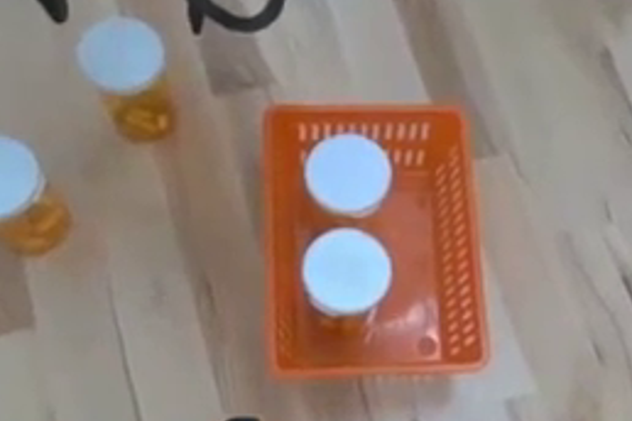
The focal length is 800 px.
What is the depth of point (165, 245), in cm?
46.6
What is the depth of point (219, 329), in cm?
45.6
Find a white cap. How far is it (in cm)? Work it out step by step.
Pixel: (344, 258)
Opposite edges: (302, 271), (390, 271)
Apparent size = 390 - 302 = 88 px
True size: about 4.4 cm
Depth = focal length * true size / apparent size = 800 * 4.4 / 88 = 40.0 cm
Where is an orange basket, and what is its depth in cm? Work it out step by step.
Pixel: (427, 331)
Opposite edges: (370, 106), (378, 372)
Apparent size = sqrt((378 - 370)^2 + (372 - 106)^2) = 266 px
True size: about 15.1 cm
Depth = focal length * true size / apparent size = 800 * 15.1 / 266 = 45.4 cm
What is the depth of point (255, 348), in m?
0.456
